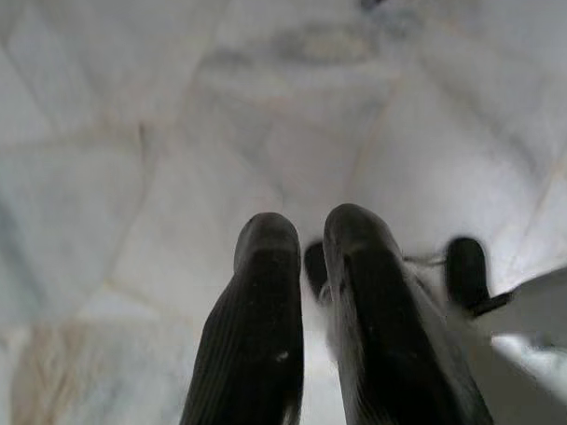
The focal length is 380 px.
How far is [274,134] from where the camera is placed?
0.658 m

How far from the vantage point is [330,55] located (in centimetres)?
65.7

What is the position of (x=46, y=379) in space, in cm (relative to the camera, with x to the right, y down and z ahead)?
(-41.8, 29.5, 66.2)

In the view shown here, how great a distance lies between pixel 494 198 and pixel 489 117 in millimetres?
141

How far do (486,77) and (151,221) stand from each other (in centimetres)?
63.6

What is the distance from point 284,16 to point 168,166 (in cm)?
33.8

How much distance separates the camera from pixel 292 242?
9.0cm

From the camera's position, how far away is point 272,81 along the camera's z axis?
26.04 inches

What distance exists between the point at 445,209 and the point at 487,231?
3.19 inches

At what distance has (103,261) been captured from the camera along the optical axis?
2.182ft

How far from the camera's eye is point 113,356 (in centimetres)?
65.7

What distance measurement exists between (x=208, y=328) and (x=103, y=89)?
0.727m

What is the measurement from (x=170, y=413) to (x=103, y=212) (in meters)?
0.371

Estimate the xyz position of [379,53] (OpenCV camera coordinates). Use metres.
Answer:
(0.167, -0.278, 0.654)

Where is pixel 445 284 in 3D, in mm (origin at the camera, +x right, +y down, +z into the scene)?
(275, 123, 638)

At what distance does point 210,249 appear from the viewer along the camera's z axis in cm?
65.8

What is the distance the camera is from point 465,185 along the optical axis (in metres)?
0.641

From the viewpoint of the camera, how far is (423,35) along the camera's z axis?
2.141ft
